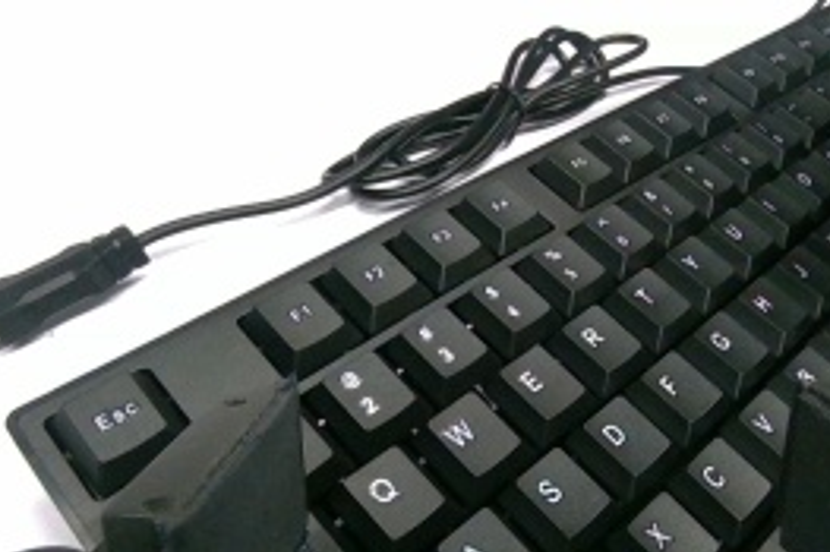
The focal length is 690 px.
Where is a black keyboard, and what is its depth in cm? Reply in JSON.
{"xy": [553, 345], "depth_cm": 14.6}
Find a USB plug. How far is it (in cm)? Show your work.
Pixel: (23, 298)
Edges: (20, 273), (45, 324)
Size in the image = sqrt((45 - 20)^2 + (324 - 273)^2) = 57 px
Actual size: about 1.2 cm
Depth = focal length * actual size / size in the image = 690 * 1.2 / 57 = 14.5 cm
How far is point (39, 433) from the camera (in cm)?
11.6
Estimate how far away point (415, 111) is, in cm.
21.3
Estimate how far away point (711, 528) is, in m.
0.126
